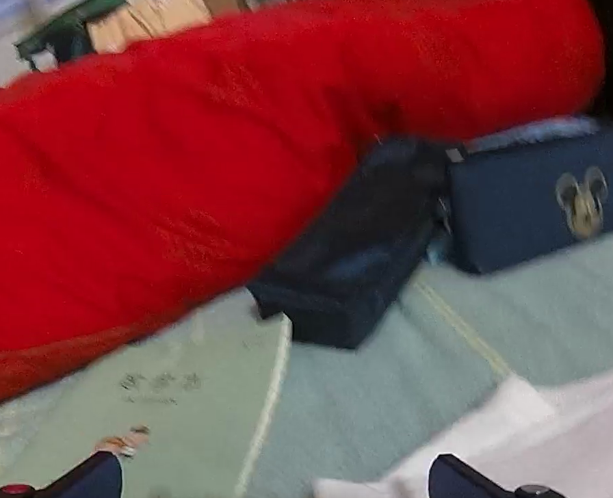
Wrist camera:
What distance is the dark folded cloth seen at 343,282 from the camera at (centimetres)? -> 31.7 cm
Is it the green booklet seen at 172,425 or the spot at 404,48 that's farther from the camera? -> the spot at 404,48
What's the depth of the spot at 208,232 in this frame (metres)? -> 0.379 m
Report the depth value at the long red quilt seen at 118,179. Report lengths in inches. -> 15.3 in
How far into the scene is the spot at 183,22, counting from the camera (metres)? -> 1.413 m
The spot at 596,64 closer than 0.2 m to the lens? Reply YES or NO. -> NO
